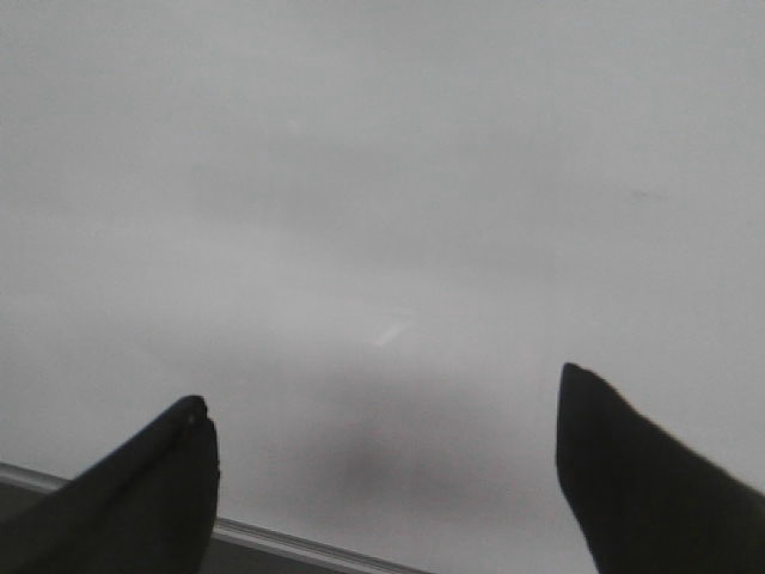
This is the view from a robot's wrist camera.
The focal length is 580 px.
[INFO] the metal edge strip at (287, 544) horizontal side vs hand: left
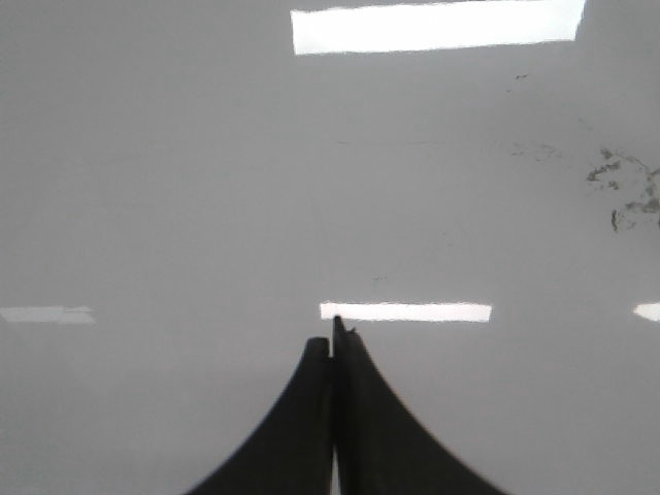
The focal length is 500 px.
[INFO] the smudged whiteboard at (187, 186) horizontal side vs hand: left
